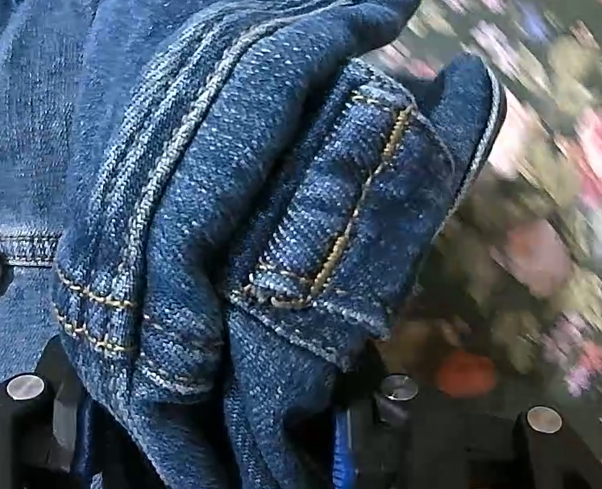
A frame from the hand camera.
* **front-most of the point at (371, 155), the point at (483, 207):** the point at (371, 155)
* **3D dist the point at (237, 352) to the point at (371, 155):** 39 millimetres
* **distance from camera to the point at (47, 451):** 68 millimetres
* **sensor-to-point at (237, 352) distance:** 81 millimetres
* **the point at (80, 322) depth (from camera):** 76 millimetres
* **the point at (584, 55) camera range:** 232 millimetres
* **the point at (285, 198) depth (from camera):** 80 millimetres
